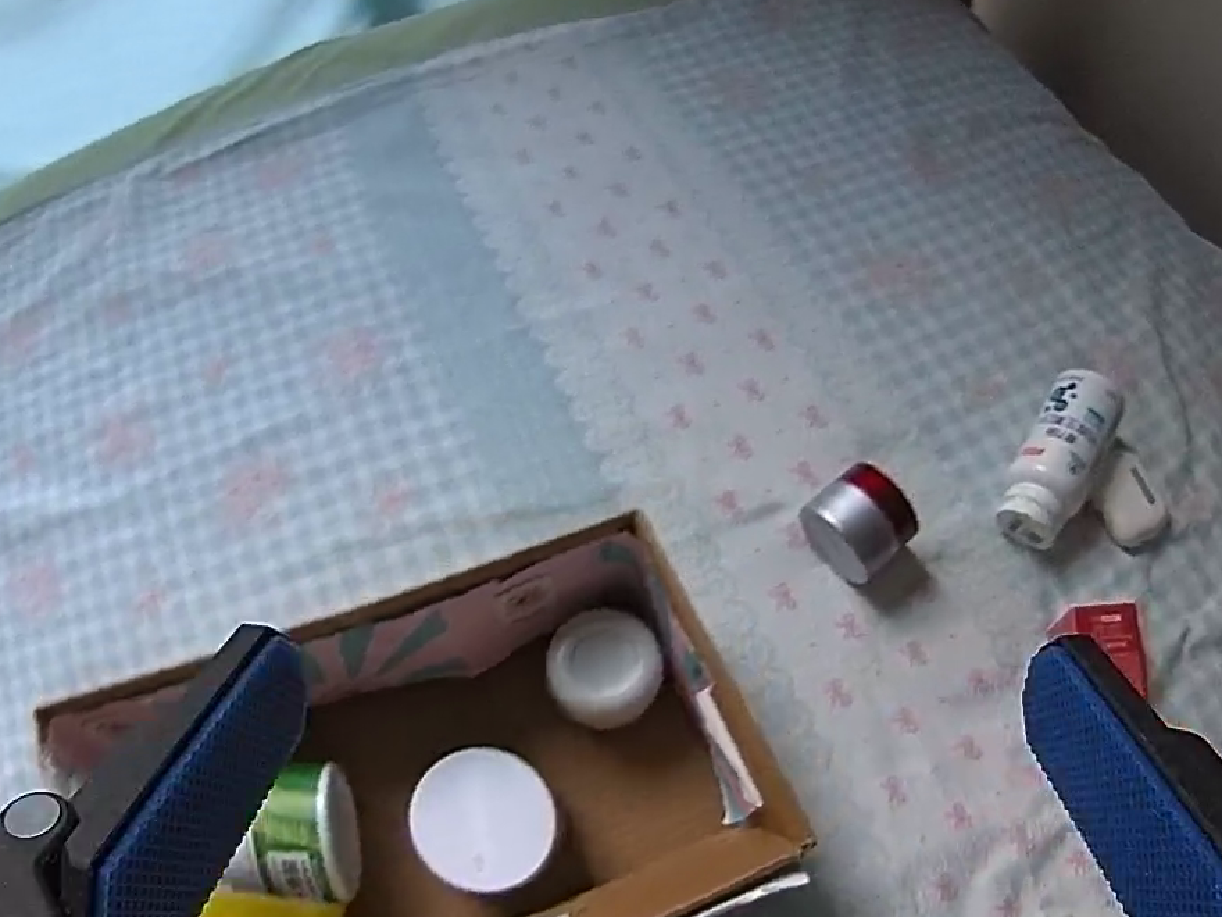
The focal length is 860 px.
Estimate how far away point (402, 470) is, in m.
0.478
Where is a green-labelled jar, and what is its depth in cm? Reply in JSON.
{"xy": [302, 837], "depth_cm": 31.3}
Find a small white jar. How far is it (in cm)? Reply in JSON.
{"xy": [607, 666], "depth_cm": 38.6}
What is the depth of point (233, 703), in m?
0.090
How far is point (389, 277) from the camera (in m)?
0.553
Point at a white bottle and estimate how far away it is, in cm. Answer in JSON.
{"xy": [1061, 457], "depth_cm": 44.5}
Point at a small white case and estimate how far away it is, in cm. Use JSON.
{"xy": [1135, 496], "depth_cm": 46.1}
